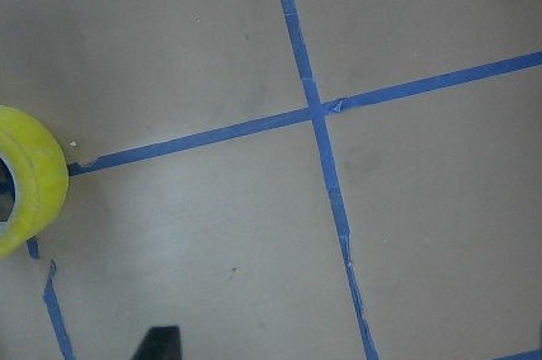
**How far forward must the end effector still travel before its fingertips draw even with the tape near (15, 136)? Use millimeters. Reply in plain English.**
The axial distance from the jaws to the tape near (15, 136) is 260 millimeters.

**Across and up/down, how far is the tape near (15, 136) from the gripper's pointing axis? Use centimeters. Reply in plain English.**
The in-plane displacement from the gripper axis to the tape near (15, 136) amounts to 22.4 centimeters left and 2.5 centimeters up.

